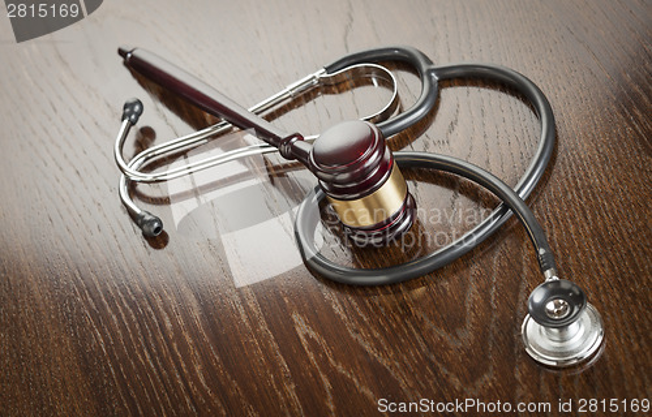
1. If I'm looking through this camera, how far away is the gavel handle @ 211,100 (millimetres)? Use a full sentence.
In this image, the depth of the gavel handle @ 211,100 is roughly 847 mm.
